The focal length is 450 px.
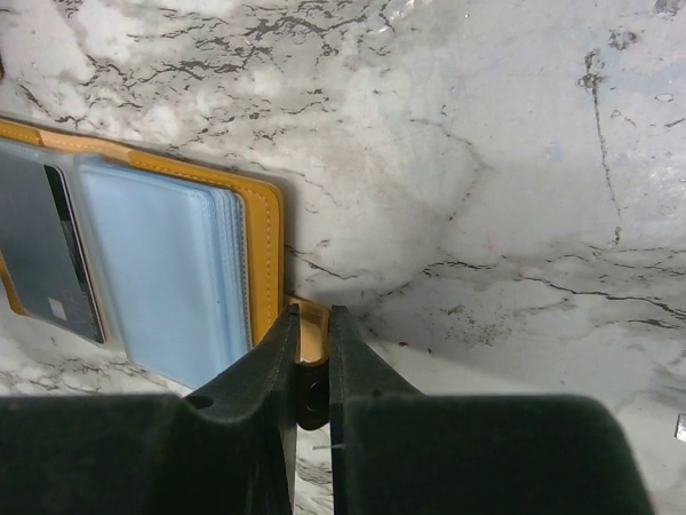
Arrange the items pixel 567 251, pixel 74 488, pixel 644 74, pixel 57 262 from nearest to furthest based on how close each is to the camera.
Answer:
1. pixel 74 488
2. pixel 644 74
3. pixel 567 251
4. pixel 57 262

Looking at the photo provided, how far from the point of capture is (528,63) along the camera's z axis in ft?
0.318

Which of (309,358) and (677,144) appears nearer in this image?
(677,144)

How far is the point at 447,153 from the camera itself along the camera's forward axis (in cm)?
11.3

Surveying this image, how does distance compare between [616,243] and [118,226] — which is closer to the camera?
[616,243]

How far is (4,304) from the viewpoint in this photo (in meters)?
0.249

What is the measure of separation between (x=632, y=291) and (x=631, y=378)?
28mm

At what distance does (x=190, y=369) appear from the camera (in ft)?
0.586

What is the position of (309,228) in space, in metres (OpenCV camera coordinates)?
(-0.011, -0.009, 0.141)

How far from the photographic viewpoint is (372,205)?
0.421 feet

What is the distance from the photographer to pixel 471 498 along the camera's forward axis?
0.029 meters

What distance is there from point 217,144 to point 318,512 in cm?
18.2

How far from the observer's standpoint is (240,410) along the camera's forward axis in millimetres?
69

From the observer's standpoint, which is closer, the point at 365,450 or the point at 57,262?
the point at 365,450

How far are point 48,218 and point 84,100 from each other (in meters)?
0.052

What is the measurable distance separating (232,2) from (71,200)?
98mm

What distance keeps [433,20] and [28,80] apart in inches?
5.79

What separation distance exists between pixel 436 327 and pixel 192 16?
11.4 cm

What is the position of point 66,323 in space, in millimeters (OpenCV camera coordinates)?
(-129, 31, 207)

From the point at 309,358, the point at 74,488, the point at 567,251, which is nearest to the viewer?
the point at 74,488

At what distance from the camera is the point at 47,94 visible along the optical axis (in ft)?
0.519

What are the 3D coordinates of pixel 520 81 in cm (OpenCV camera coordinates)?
(3.9, -3.9, 9.9)

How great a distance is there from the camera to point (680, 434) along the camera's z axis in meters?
0.124
